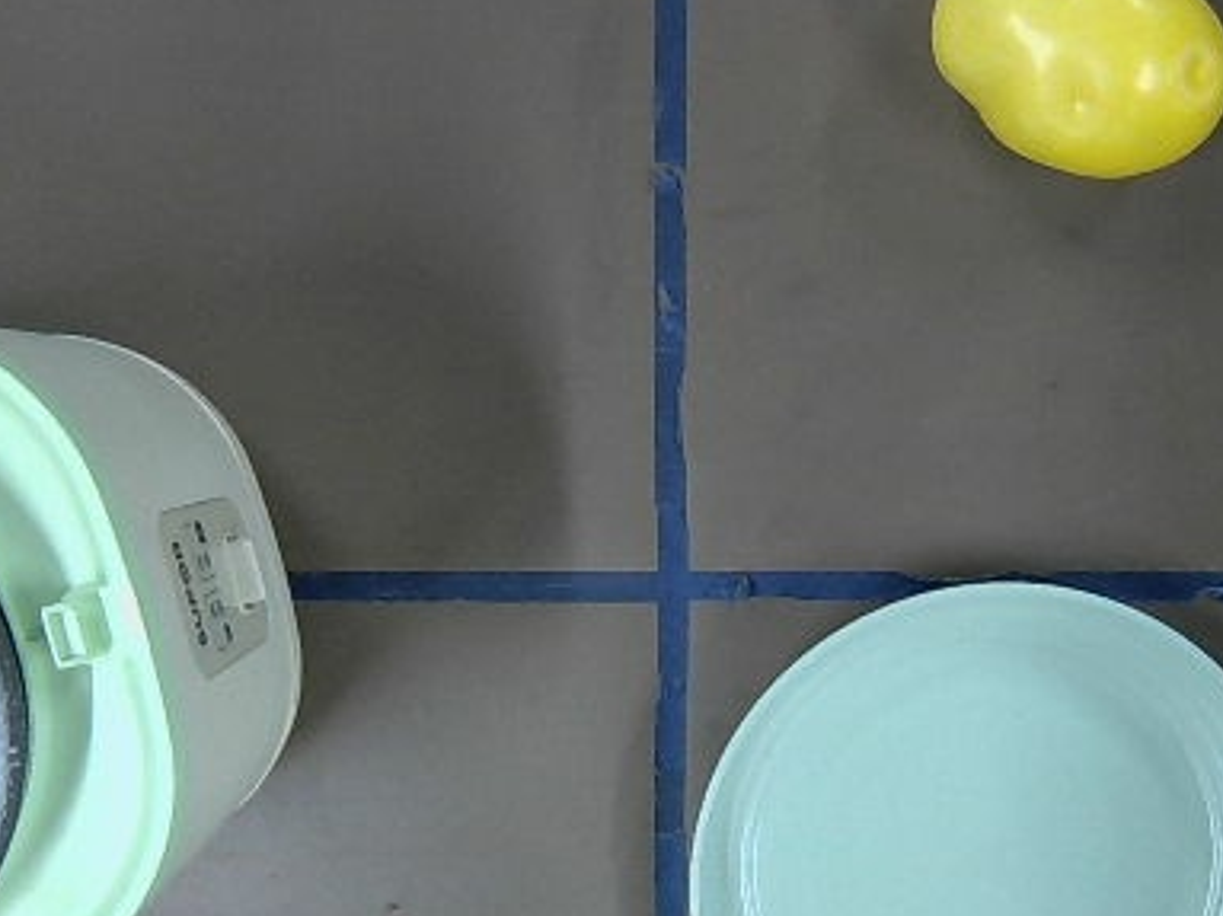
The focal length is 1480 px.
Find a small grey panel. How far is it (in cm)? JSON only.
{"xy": [202, 592], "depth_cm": 38.2}
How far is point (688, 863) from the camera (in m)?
0.506
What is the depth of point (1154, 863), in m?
0.501
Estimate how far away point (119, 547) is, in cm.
33.0
